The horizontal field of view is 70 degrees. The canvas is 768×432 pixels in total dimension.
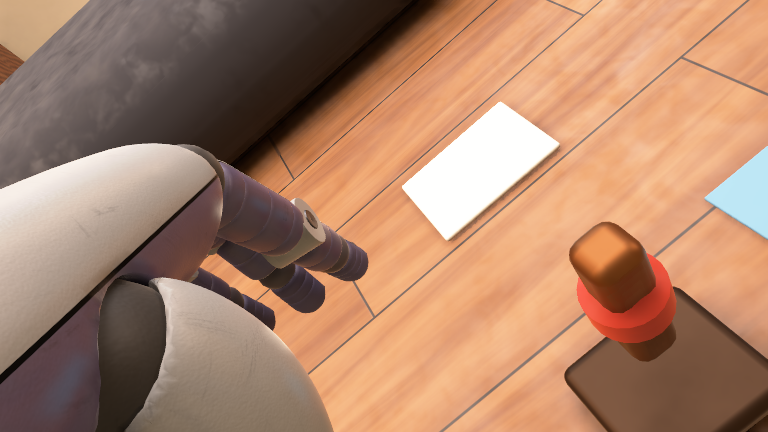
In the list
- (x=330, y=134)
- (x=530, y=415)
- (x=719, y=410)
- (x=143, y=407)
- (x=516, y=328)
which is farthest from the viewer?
(x=330, y=134)

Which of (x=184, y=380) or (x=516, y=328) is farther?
(x=516, y=328)

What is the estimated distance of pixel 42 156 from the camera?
0.664 m

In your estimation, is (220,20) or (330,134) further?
(330,134)

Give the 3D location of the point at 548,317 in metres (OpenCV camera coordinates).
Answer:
(0.130, 0.080, 0.432)

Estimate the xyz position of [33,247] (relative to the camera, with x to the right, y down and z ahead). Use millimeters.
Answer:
(-45, 4, 69)

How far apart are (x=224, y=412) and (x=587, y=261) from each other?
0.179m

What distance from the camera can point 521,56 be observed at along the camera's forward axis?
0.608 meters

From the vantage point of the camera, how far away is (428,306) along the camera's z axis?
1.631 ft

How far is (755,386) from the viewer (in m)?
0.312

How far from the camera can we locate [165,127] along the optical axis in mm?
669

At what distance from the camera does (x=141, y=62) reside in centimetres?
65.3

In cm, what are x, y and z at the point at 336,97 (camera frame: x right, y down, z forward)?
(-6.6, -16.5, 76.0)

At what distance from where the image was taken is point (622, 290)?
22.3 centimetres

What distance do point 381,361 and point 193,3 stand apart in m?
0.469

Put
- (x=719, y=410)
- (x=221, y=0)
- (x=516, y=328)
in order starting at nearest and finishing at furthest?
(x=719, y=410) < (x=516, y=328) < (x=221, y=0)

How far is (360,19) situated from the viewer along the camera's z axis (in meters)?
0.700

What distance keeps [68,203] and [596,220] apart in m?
0.436

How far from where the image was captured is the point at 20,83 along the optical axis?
82.2 cm

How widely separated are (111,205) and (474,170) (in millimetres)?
481

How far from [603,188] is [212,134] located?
0.474m

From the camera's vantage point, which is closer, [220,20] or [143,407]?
[143,407]
